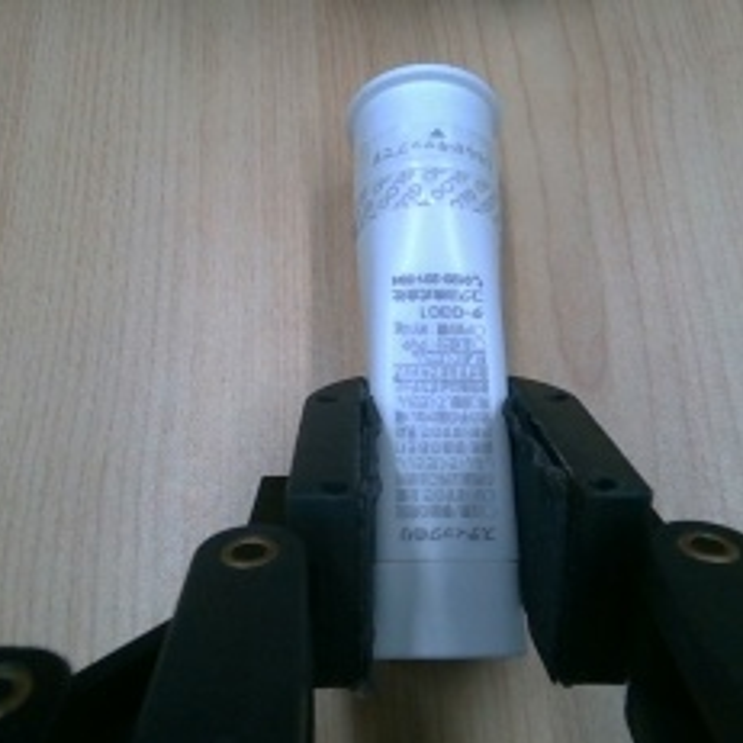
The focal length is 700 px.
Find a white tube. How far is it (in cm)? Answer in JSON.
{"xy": [426, 110], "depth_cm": 10.7}
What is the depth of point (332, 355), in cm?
12.0
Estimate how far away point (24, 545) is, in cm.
10.9
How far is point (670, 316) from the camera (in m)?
0.122
